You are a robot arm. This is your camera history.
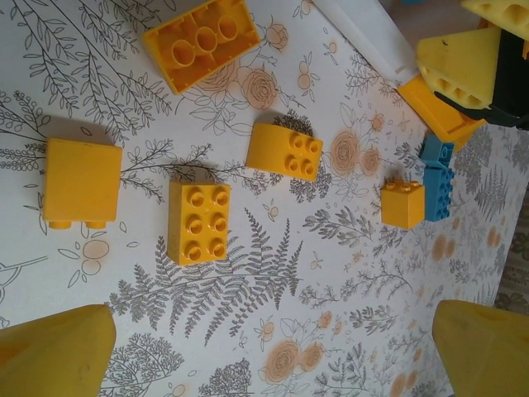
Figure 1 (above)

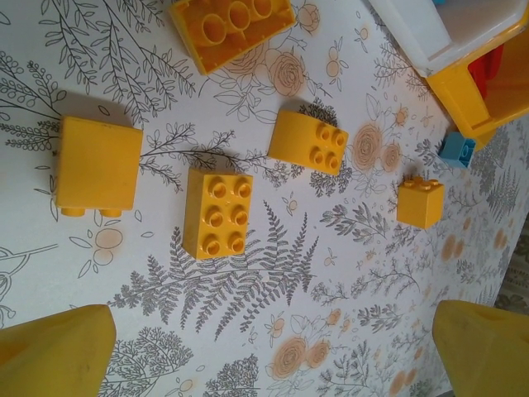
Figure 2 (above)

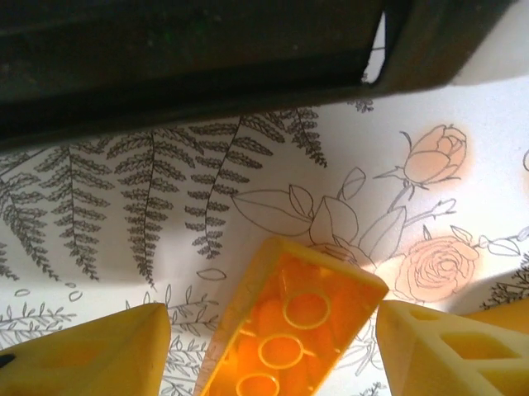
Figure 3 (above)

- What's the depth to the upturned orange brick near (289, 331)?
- Approximately 8.8 centimeters
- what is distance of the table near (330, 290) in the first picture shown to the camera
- Approximately 31.3 centimeters
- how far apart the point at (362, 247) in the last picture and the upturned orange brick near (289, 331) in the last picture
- Approximately 3.6 centimeters
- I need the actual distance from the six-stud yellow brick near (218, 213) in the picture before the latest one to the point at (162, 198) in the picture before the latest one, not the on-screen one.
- Approximately 3.3 centimeters
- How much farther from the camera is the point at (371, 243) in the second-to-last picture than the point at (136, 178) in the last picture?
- 22.6 centimeters
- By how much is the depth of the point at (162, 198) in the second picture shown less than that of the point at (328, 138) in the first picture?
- 9.8 centimeters
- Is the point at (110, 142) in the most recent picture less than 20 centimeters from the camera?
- Yep
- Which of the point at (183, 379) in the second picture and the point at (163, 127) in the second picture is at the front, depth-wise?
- The point at (163, 127) in the second picture
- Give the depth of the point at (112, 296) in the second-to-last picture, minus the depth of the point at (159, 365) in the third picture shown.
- 8.5 centimeters
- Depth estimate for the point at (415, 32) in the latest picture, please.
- Approximately 4.3 centimeters
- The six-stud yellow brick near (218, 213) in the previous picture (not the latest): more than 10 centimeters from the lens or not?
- Yep
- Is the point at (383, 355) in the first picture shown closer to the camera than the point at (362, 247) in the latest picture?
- Nope
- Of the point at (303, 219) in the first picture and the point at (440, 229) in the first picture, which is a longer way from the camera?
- The point at (440, 229) in the first picture
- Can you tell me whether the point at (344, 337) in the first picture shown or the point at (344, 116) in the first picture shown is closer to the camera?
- The point at (344, 116) in the first picture shown
